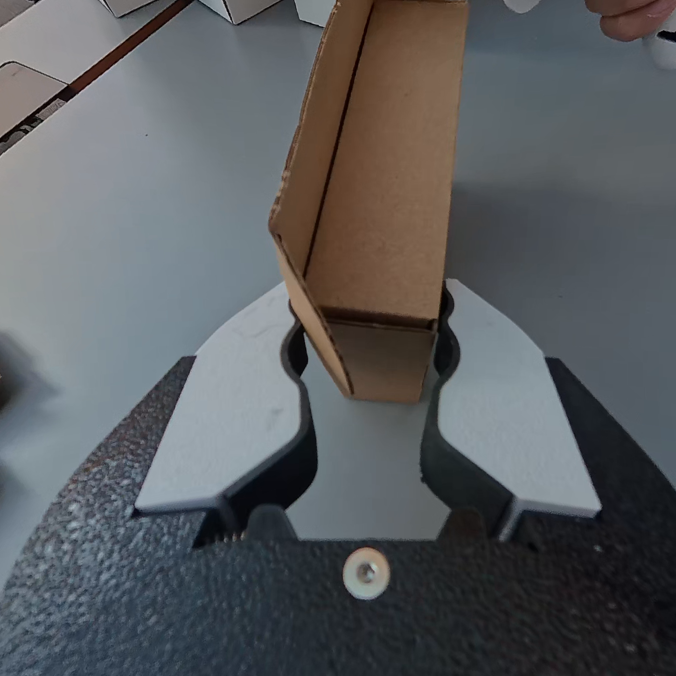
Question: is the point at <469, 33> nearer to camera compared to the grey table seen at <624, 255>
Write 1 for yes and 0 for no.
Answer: 0

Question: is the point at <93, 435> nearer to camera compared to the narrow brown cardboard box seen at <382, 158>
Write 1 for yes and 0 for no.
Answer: 0

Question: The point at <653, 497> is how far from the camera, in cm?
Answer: 6cm

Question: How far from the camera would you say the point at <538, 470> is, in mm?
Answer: 64mm

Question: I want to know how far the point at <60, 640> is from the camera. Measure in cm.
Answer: 5cm

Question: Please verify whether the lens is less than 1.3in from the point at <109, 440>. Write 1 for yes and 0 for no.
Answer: 0

